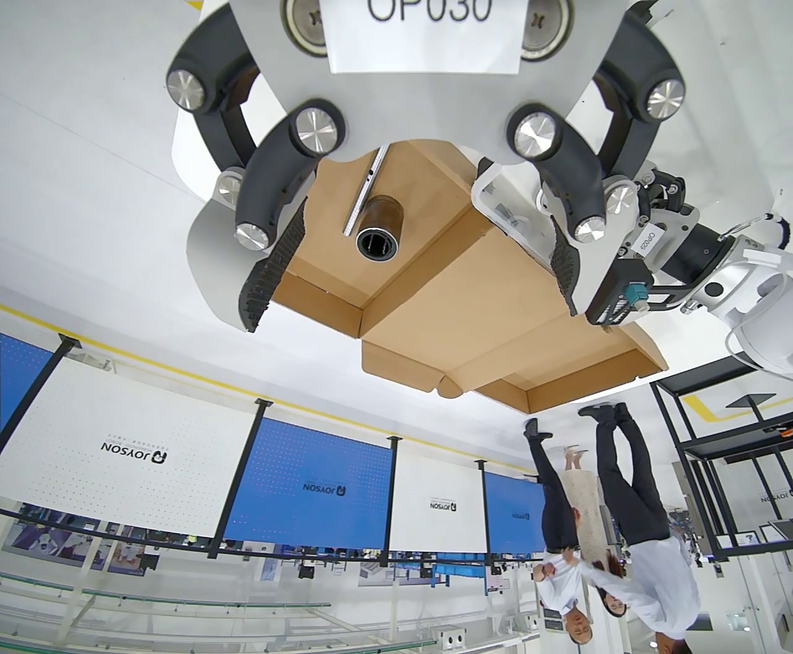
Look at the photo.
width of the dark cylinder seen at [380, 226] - 5.0 cm
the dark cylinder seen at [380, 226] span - 8.2 cm
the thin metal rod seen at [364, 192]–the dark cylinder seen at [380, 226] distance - 6.1 cm
